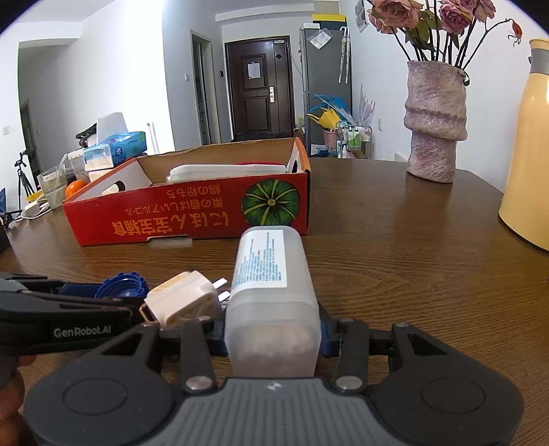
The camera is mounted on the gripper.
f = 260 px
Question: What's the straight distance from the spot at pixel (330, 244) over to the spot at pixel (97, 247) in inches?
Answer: roughly 11.9in

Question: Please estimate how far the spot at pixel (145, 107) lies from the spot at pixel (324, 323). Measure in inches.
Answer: roughly 122.3in

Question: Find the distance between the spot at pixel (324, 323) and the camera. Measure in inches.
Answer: roughly 4.0in

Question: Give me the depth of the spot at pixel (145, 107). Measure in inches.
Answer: roughly 90.3in

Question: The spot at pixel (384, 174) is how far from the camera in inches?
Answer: roughly 18.1in

